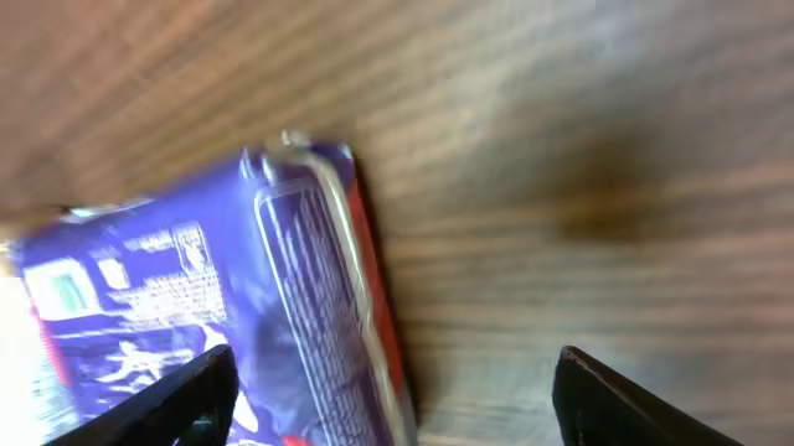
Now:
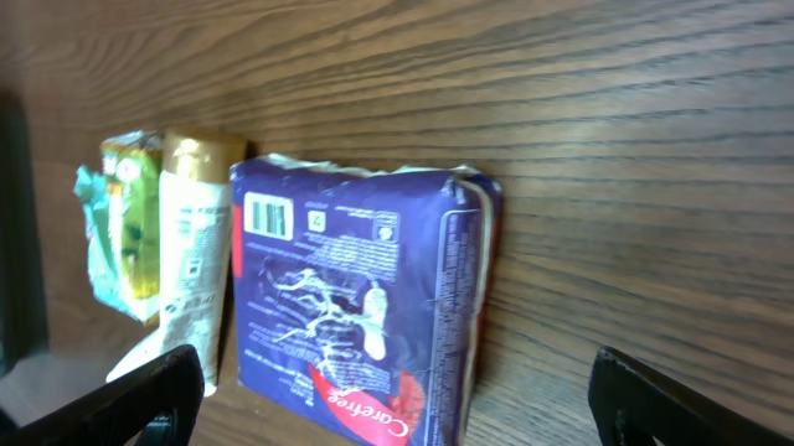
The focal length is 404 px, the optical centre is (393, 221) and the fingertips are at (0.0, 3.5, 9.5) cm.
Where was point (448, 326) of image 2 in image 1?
[321, 352]
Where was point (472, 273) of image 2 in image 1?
[331, 268]
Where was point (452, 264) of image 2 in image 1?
[293, 266]
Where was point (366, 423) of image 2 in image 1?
out of view
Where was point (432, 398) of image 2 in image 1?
out of view
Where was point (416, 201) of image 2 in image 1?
[213, 198]
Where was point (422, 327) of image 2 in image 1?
[287, 366]
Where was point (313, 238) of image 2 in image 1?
[119, 299]
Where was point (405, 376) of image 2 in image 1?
[292, 441]
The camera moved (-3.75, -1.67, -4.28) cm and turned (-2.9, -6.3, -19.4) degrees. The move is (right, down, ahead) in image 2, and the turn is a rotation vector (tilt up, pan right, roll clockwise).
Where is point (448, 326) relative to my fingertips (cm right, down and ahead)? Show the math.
In image 1: (321, 352)
Lens distortion: small
With the camera's turn undone = (321, 352) rotated by (2.9, 6.3, 19.4) degrees = (331, 305)
Parallax in x = 331 − 448 = -117 px
Pixels from centre = 331 − 393 = -62 px
Depth = (focal length × move right − pixels from centre × move ahead) / parallax = (404 × (-3.75) − (-62) × (-4.28)) / (-117) = (-1515 − 265.36) / (-117) = -1780.36 / (-117) = 15.2 cm
Right of the camera = (x − centre x) × depth / focal length = (448 − 393) × 15.2 / 404 = 2.1 cm
Down from the camera = (y − centre y) × depth / focal length = (326 − 221) × 15.2 / 404 = 4.0 cm
From the fingertips = (right, down, depth) − fingertips = (2.1, 4.0, 15.2) − (0.0, 3.5, 9.5) = (2.1, 0.5, 5.7) cm
Between the fingers? no
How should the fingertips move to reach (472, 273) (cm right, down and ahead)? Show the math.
In image 1: (331, 268)
Lens distortion: small
With the camera's turn undone = (331, 268) rotated by (2.9, 6.3, 19.4) degrees = (367, 232)
Parallax in x = 367 − 472 = -105 px
Pixels from centre = 367 − 393 = -26 px
Depth = (focal length × move right − pixels from centre × move ahead) / parallax = (404 × (-3.75) − (-26) × (-4.28)) / (-105) = (-1515 − 111.28) / (-105) = -1626.28 / (-105) = 15.5 cm
Right of the camera = (x − centre x) × depth / focal length = (472 − 393) × 15.5 / 404 = 3.0 cm
Down from the camera = (y − centre y) × depth / focal length = (273 − 221) × 15.5 / 404 = 2.0 cm
From the fingertips = (right, down, depth) − fingertips = (3.0, 2.0, 15.5) − (0.0, 3.5, 9.5) = (3.0, -1.5, 6.0) cm
Between the fingers? no
